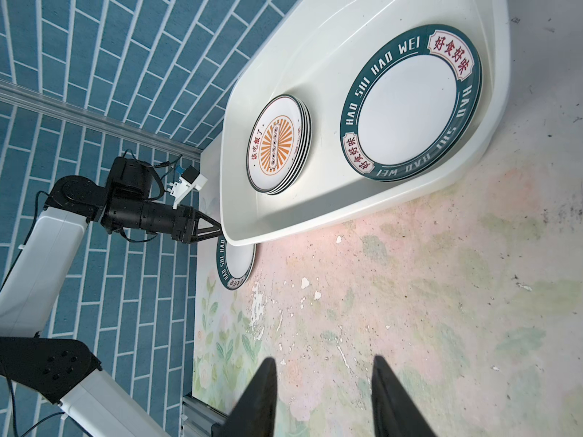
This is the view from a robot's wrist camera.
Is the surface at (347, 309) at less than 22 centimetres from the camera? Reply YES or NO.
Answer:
NO
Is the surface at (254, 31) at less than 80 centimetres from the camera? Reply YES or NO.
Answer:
YES
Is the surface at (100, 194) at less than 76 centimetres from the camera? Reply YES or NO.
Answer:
YES
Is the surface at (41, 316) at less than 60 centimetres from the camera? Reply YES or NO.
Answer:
YES
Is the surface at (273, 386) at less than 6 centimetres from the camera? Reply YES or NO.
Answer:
NO
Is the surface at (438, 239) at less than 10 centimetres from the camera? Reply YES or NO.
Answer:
NO
